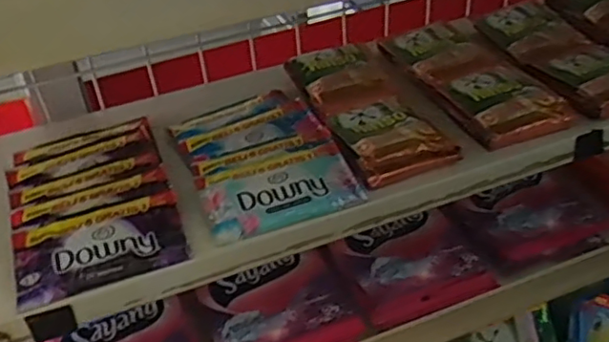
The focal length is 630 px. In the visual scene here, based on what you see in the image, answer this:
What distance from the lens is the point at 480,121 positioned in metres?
0.50

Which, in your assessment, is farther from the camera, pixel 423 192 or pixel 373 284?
pixel 373 284

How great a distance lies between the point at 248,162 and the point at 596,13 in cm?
40.6

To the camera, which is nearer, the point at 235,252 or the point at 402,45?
the point at 235,252

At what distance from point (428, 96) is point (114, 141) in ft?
0.89

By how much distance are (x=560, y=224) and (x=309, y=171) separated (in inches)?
11.08

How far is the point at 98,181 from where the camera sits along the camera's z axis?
1.565ft

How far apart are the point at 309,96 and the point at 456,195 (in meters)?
0.16

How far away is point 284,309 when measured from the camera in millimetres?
545

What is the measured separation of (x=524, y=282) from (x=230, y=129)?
0.32m

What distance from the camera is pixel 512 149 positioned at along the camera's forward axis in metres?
0.49

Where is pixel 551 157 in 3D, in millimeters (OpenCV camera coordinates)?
(199, -11, 504)

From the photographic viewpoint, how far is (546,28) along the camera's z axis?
63.2cm

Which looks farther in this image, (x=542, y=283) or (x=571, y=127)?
(x=542, y=283)

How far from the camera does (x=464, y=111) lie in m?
0.52

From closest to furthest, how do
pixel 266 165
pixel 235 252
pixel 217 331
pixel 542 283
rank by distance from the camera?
pixel 235 252 < pixel 266 165 < pixel 217 331 < pixel 542 283

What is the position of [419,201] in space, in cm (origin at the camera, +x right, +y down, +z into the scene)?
(8.7, 2.3, 47.2)

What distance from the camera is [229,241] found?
1.417ft

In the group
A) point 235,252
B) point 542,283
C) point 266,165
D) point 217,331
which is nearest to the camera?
point 235,252

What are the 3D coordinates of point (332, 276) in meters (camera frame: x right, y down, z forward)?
(0.026, 0.096, 0.572)

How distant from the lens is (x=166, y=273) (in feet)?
1.37

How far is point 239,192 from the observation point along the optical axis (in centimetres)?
45.9

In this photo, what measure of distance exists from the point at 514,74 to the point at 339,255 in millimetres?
226
